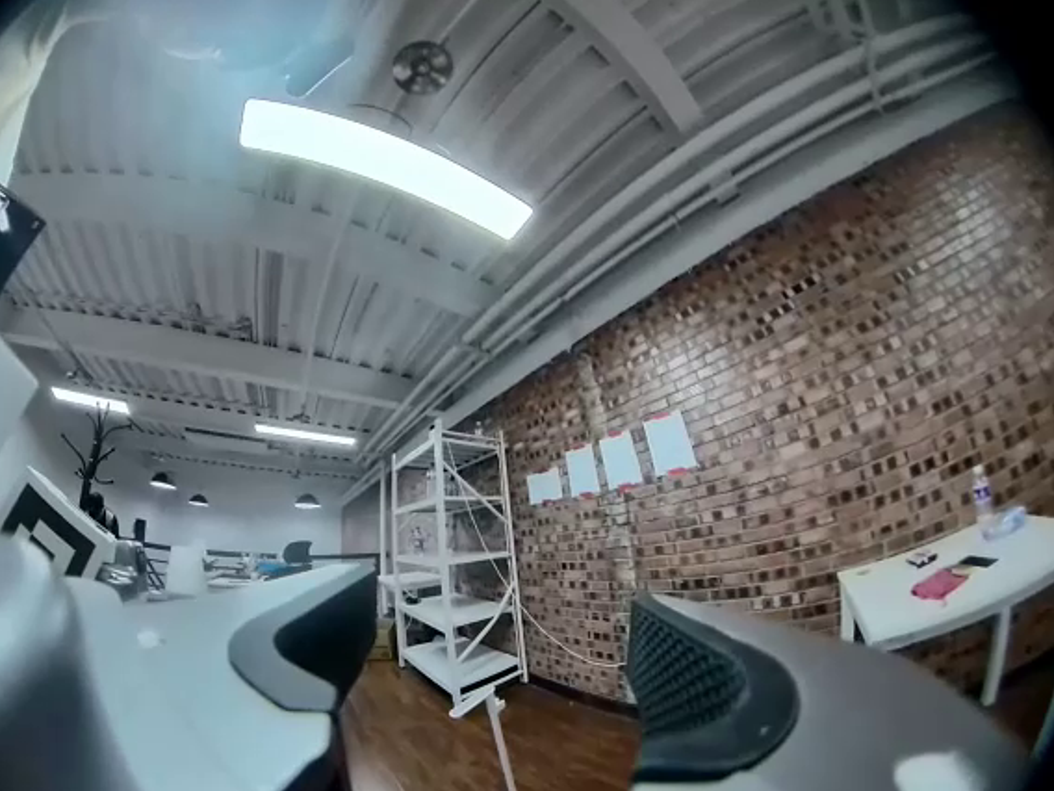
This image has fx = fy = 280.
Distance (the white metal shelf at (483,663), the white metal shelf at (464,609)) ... 435 mm
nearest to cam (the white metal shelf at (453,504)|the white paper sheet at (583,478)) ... The white paper sheet
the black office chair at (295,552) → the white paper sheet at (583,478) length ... 2200 mm
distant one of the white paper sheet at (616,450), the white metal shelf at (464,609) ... The white metal shelf
